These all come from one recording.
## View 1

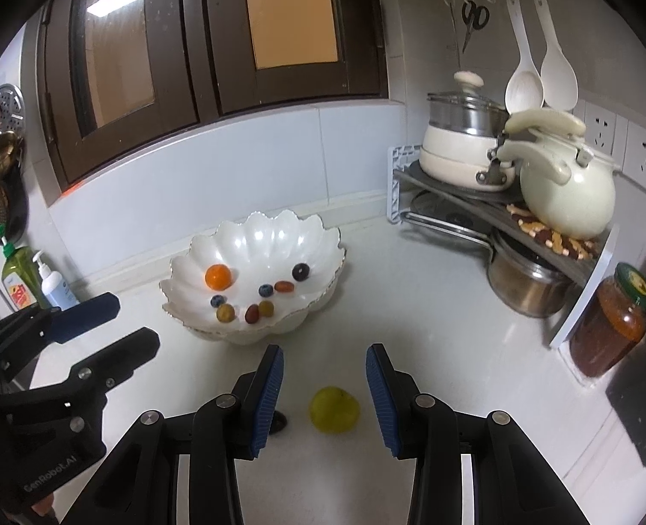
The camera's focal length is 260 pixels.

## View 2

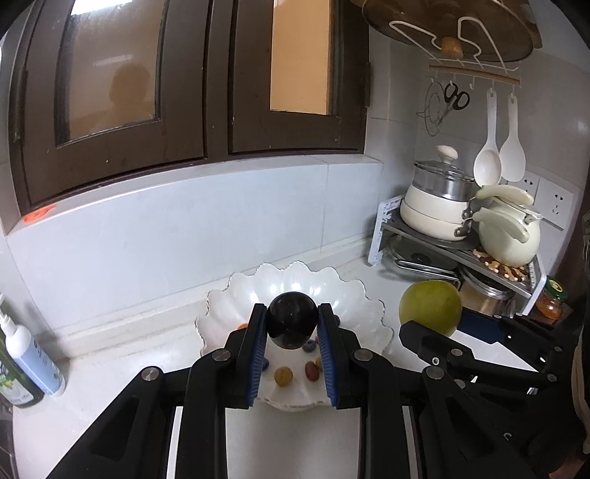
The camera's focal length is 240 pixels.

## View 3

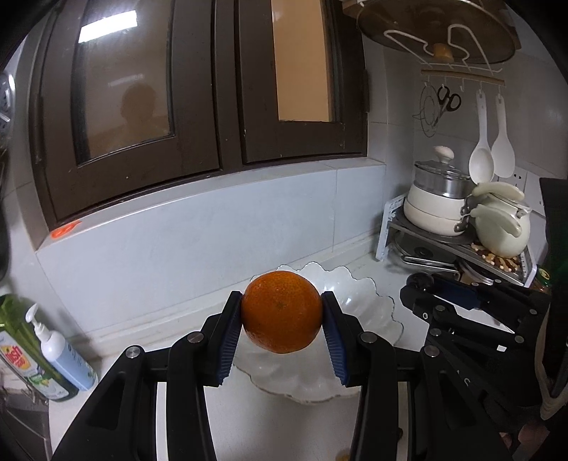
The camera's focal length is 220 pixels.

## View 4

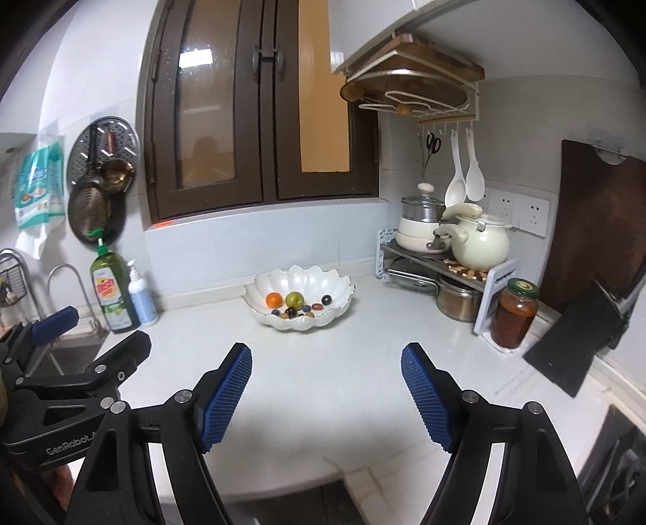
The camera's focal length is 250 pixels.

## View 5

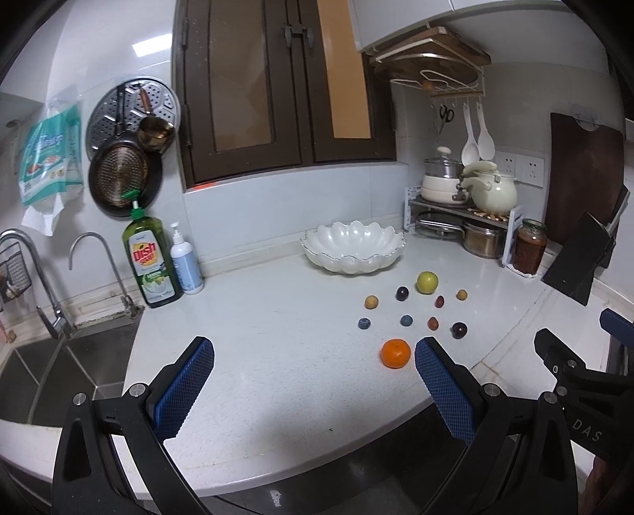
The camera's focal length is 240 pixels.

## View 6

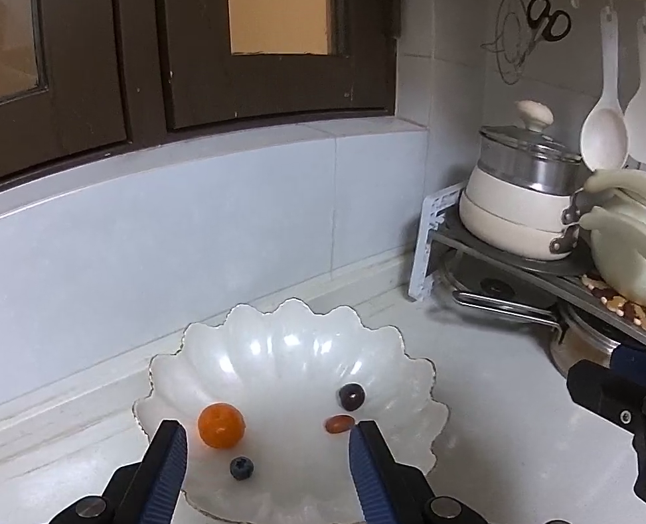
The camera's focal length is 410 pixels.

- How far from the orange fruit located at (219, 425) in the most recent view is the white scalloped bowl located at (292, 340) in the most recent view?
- 14.4 cm.
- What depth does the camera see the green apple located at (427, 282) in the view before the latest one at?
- 47.8 cm.
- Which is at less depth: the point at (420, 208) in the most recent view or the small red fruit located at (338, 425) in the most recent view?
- The small red fruit located at (338, 425) in the most recent view.
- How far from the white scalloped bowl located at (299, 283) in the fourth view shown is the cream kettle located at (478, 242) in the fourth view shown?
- 50.6 cm.
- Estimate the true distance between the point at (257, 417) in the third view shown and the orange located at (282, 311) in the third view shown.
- 26.1 cm.
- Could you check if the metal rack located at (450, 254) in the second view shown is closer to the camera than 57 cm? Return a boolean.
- True
